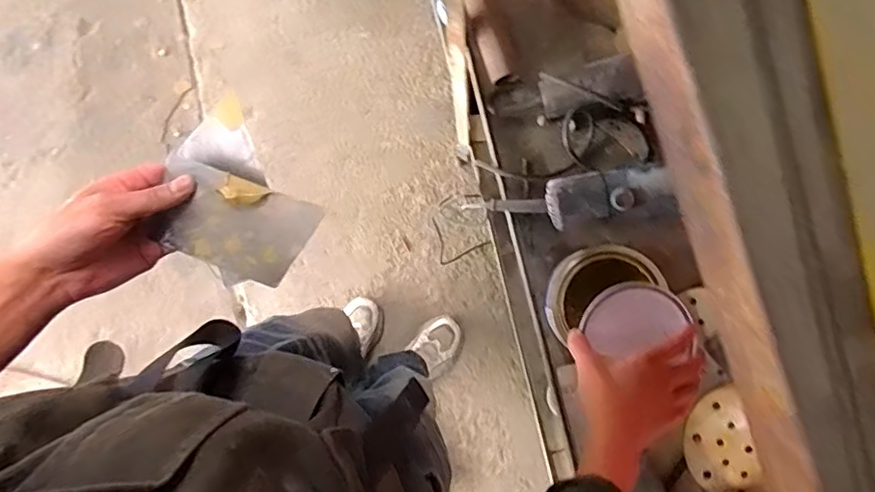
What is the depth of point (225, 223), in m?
0.422
